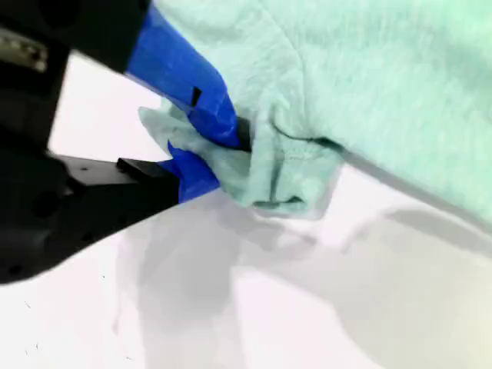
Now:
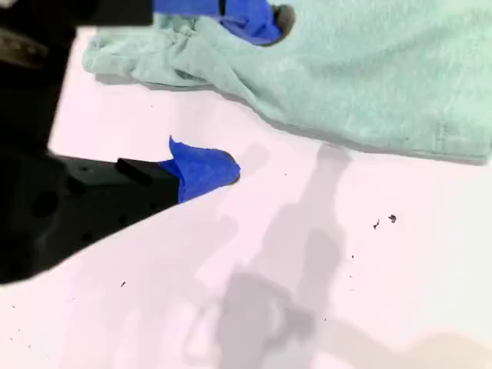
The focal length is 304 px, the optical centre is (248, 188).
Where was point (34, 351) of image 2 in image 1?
[74, 354]
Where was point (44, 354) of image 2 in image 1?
out of view
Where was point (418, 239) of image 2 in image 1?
out of view
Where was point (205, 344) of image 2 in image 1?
out of view
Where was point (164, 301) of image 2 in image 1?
out of view
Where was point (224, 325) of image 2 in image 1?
out of view
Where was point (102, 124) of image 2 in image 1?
out of view
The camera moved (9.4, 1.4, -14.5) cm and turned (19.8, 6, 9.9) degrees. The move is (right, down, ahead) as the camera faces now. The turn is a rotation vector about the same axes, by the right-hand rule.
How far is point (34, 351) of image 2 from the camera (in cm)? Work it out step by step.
Match in image 1: (74, 354)
Lens distortion: small
Corrected for the turn = (74, 354) rotated by (-19.8, -6, -9.9) degrees = (11, 606)
Disparity in y = 606 − 351 = 255 px
Pixels from centre = 606 − 188 = 418 px
Depth = (focal length × move down − pixels from centre × move ahead) ÷ disparity = (304 × 1.4 − 418 × (-14.5)) ÷ 255 = (425.6 − (-6061)) ÷ 255 = 6486.6 ÷ 255 = 25.4 cm
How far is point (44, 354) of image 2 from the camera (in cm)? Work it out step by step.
Match in image 1: out of view, so can't triangulate
Estimated depth ≈ 24.6 cm
